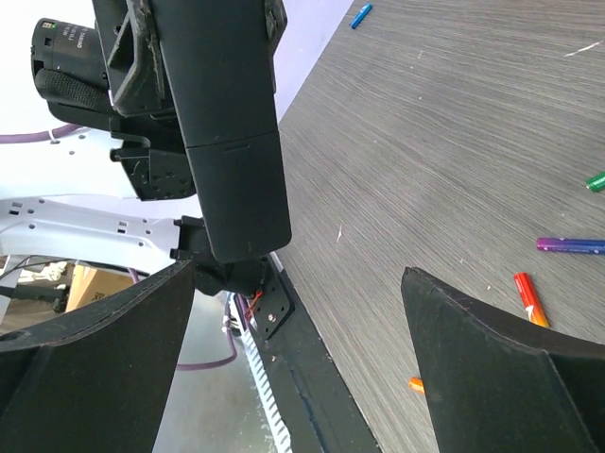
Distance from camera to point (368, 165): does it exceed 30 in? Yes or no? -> no
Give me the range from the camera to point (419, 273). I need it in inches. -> Approximately 5.1 in.
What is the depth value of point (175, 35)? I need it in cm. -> It's about 12.3 cm away.
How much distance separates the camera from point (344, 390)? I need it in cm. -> Maybe 38.0 cm.
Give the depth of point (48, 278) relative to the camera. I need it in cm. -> It's about 125.0 cm away.
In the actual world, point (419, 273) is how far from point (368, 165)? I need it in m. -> My estimate is 0.349 m.
